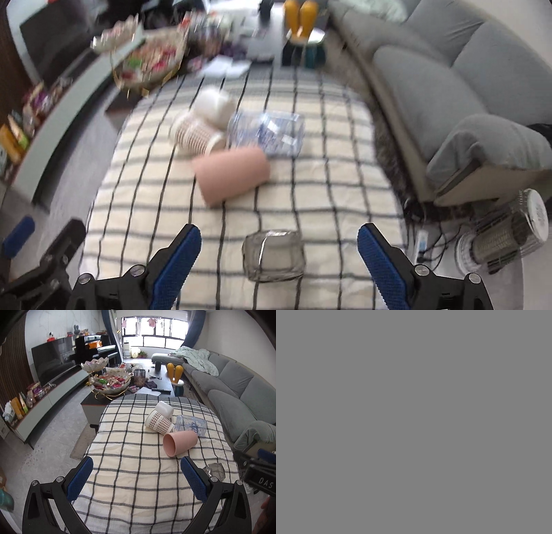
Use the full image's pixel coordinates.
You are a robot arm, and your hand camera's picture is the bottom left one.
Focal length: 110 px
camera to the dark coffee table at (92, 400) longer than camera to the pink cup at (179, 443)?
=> yes
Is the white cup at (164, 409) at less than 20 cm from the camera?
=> no
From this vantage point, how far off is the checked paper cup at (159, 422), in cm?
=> approx. 35.2 cm
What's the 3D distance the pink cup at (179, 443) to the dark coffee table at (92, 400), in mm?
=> approx. 669 mm
